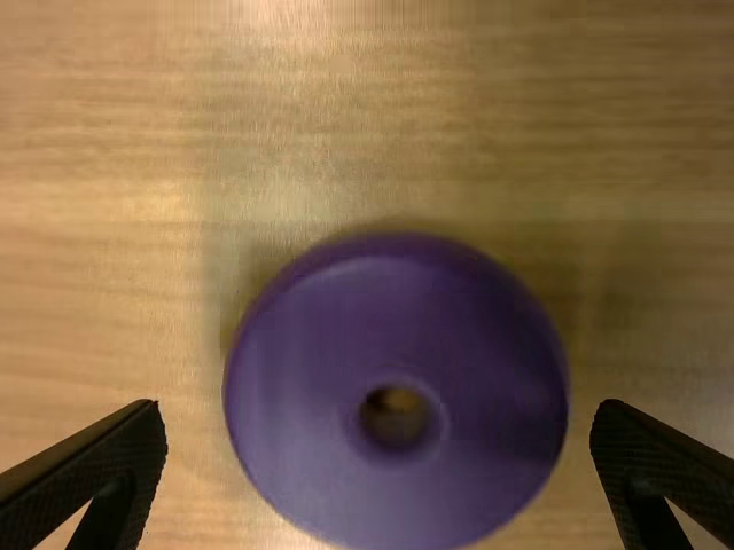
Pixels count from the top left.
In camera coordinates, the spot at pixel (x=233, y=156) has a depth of 9.9 centimeters.
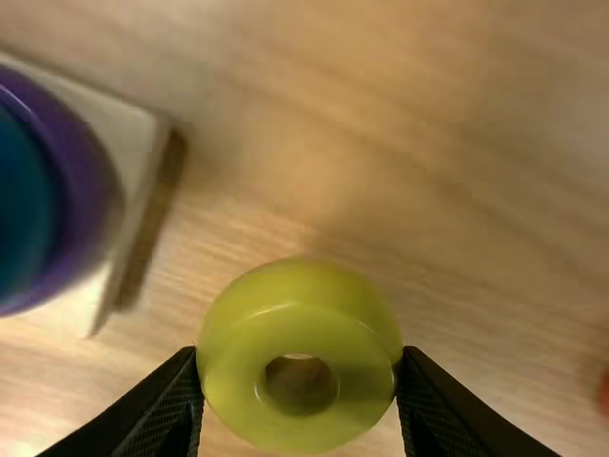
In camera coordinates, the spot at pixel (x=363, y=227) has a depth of 14.8 centimeters.
